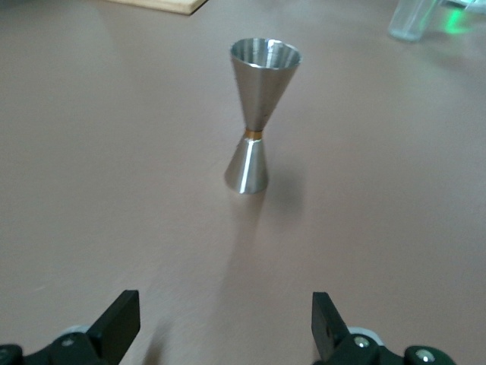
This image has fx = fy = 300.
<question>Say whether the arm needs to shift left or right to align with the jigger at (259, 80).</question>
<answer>Should be right.</answer>
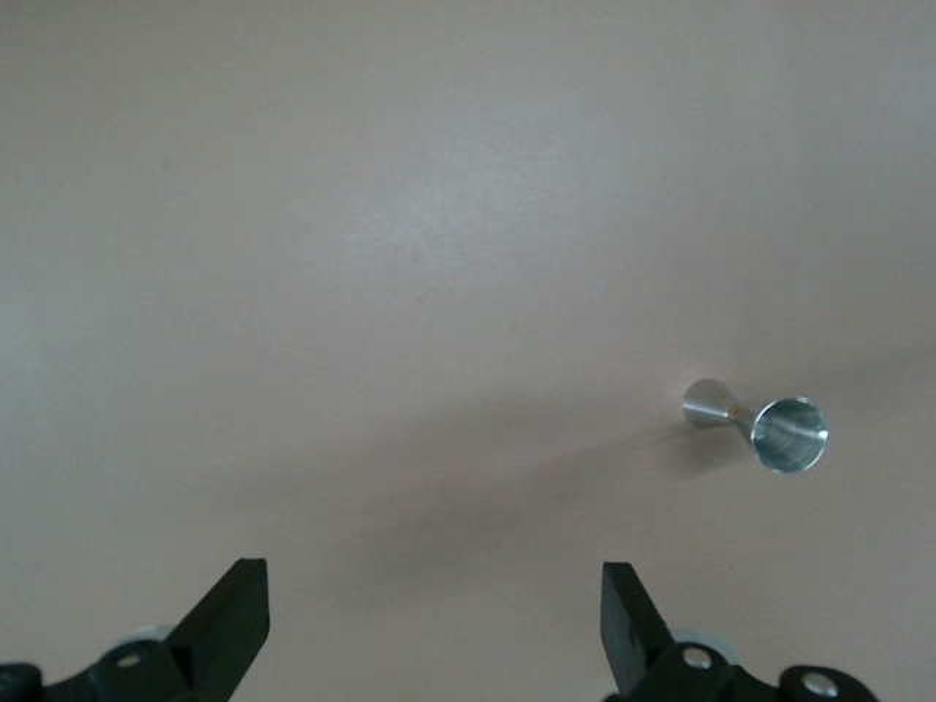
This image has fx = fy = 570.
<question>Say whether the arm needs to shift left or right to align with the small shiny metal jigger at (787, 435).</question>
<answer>Should be right.</answer>
